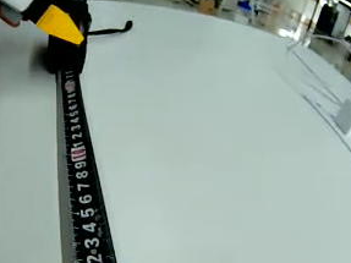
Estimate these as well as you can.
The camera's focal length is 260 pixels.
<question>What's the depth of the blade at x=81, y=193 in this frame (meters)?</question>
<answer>Around 0.152 meters.</answer>
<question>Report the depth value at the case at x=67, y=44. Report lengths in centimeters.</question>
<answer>Looks like 25.1 centimeters.</answer>
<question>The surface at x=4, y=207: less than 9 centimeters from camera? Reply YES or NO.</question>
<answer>NO</answer>
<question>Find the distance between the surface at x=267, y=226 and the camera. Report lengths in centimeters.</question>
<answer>It's 19.4 centimeters away.</answer>
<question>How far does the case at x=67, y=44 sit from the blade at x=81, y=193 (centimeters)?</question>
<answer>Roughly 17.6 centimeters.</answer>
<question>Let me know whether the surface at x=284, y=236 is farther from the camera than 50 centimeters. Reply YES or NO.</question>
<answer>NO</answer>
